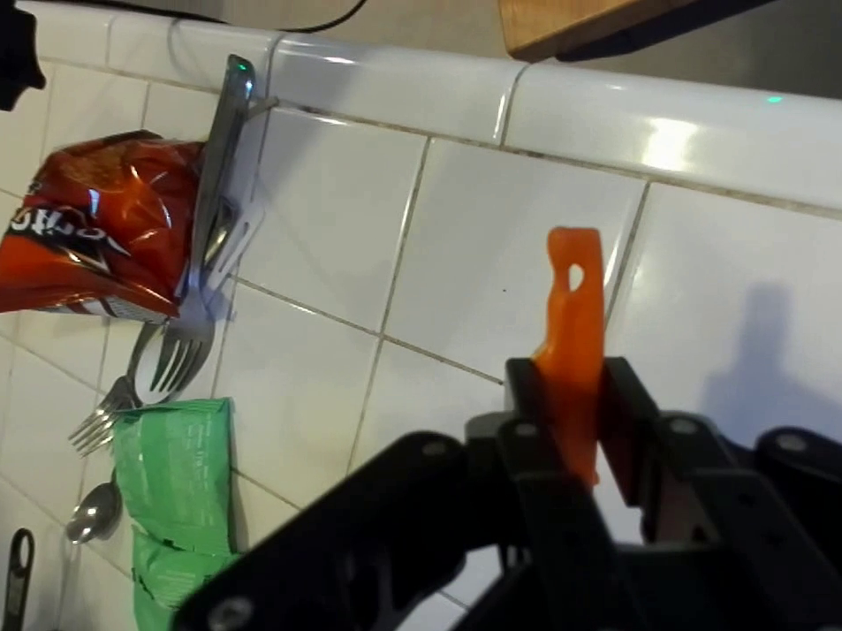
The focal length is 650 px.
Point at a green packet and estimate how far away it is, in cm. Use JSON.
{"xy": [171, 436], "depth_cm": 39.8}
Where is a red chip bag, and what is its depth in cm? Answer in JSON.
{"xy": [93, 250], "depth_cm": 37.4}
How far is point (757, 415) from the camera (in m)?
0.250
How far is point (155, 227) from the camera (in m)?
0.382
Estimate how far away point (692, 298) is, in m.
0.261
